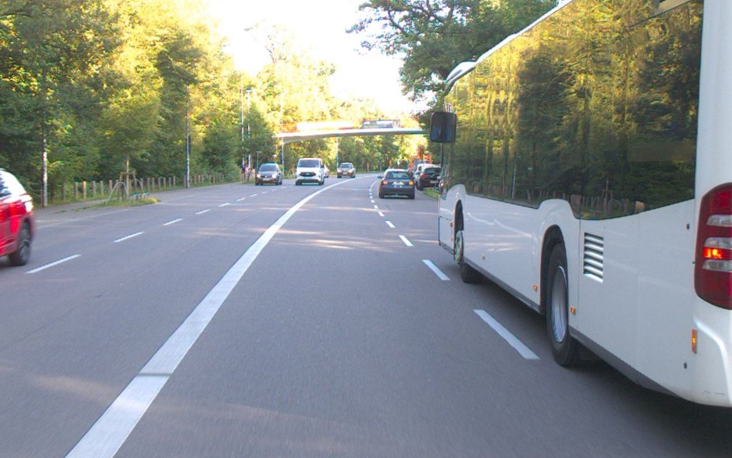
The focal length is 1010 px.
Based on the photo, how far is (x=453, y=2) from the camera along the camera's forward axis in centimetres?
5321

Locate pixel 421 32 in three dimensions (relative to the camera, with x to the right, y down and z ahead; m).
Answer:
(2.96, -9.98, 53.72)

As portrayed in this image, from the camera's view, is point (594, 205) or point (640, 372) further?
point (594, 205)

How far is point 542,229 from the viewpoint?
9.03 meters

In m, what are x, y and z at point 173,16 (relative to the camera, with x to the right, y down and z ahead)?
(-13.36, -14.04, 69.20)

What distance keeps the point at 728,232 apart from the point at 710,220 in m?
0.24

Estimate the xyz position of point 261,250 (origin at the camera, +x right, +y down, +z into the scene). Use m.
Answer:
(-1.91, 0.37, 18.51)

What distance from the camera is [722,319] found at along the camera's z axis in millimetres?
4946

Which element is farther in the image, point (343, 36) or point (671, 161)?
point (343, 36)

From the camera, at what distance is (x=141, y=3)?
2448 inches

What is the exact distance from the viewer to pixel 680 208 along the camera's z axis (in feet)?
18.0

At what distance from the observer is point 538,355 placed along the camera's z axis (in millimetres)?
8599

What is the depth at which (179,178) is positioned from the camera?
2872 inches

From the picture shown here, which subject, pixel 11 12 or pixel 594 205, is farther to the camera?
pixel 11 12

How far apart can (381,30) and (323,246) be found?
138ft

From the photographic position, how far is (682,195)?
206 inches

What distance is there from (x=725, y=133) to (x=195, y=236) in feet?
57.1

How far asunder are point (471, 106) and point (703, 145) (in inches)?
334

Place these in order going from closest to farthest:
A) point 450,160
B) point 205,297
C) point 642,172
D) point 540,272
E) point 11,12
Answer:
point 642,172 → point 540,272 → point 205,297 → point 450,160 → point 11,12

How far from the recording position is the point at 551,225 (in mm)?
8682

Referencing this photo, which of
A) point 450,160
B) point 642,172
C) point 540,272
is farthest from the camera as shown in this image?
point 450,160

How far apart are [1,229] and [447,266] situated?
6.73 metres

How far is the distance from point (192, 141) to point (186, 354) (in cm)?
7064
